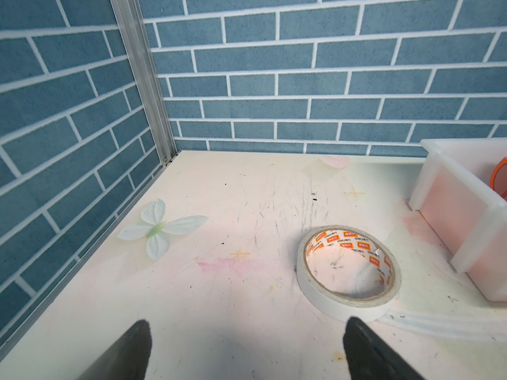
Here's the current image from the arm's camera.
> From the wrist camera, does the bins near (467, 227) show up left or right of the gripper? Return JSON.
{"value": "right"}
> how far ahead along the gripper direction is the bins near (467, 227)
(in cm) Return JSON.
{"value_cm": 12.2}
